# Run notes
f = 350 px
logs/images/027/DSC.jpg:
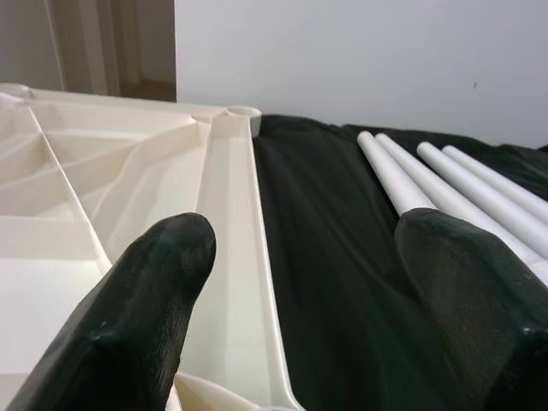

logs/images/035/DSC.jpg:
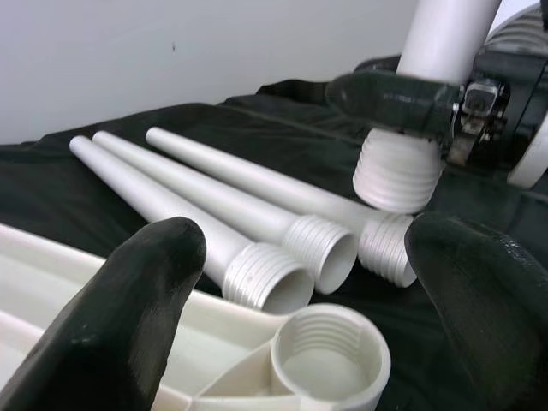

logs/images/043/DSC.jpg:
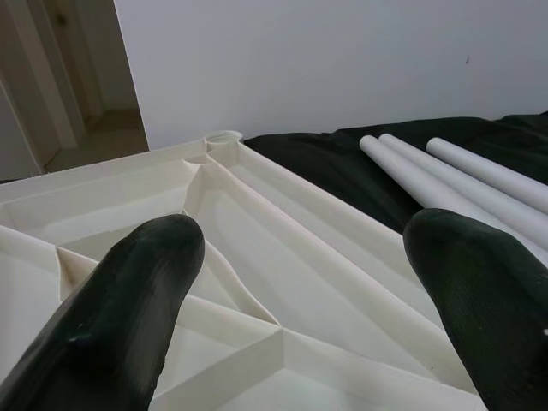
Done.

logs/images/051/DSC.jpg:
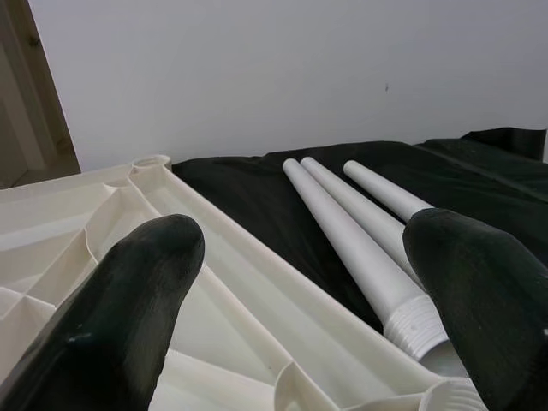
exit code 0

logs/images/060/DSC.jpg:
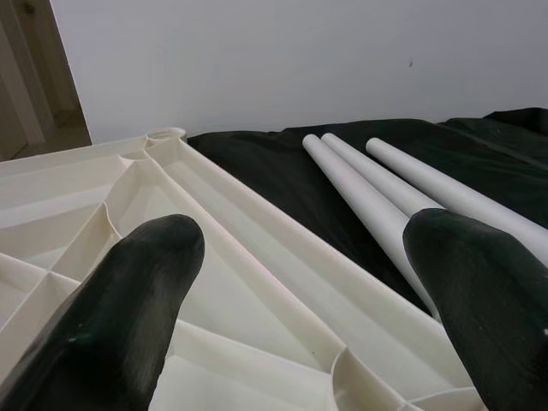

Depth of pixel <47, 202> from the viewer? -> 14 inches
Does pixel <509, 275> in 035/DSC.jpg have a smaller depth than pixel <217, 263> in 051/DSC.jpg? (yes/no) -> Yes
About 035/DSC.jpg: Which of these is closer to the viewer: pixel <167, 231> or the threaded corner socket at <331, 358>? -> Pixel <167, 231>
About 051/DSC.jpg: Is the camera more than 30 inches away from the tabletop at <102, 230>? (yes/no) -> No
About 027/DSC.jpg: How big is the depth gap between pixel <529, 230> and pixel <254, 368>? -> 7 inches
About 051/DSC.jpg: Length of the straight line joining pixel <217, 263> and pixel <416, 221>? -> 10 inches
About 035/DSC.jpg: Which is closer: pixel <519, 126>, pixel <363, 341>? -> Pixel <519, 126>
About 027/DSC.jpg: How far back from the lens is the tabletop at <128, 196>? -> 12 inches
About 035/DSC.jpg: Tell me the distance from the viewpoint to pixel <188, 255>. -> 3 inches
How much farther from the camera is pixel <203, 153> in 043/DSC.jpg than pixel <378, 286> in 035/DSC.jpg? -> 9 inches
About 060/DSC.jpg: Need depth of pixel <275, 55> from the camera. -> 21 inches
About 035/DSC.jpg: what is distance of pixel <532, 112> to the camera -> 6 inches
